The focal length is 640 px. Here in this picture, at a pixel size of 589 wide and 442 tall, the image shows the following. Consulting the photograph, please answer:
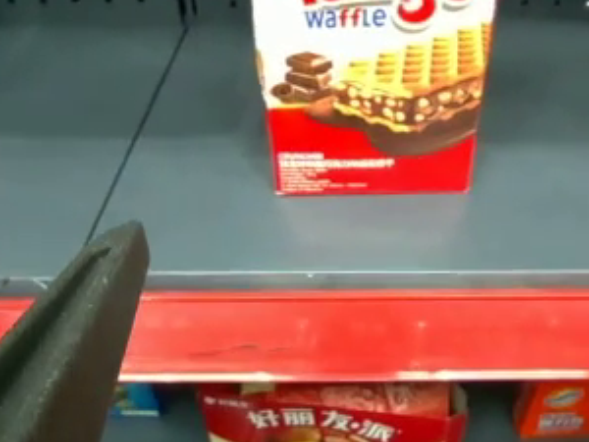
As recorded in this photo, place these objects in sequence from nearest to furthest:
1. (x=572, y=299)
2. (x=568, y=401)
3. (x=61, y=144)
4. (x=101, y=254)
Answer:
(x=101, y=254)
(x=572, y=299)
(x=61, y=144)
(x=568, y=401)

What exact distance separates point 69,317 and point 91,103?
0.32 meters

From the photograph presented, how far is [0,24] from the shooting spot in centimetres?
49.6

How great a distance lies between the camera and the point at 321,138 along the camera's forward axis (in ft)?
0.96

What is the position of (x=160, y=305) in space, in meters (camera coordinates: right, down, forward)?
(-0.054, 0.035, 0.272)

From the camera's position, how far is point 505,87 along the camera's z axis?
0.40 m

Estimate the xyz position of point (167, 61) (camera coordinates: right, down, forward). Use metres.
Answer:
(-0.079, -0.102, 0.437)

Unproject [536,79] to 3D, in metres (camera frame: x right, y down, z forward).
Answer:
(0.154, -0.089, 0.400)

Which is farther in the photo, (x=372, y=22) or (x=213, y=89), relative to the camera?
(x=213, y=89)

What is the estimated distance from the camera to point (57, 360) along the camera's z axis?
0.298 feet

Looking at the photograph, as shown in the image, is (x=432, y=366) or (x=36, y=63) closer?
(x=432, y=366)

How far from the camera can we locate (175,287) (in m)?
0.28

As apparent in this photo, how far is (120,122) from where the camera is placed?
380 mm

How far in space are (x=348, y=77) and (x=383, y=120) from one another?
2.6 centimetres

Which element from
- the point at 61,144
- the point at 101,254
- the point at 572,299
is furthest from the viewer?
the point at 61,144

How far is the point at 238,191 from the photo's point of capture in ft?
1.05

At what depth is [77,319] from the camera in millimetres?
99

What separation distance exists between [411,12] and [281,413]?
0.40 metres

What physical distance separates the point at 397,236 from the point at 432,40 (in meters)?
0.09

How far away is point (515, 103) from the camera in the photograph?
0.38 metres

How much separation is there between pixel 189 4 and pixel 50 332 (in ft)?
1.39

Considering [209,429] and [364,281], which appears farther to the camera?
[209,429]

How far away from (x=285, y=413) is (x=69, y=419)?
494 millimetres
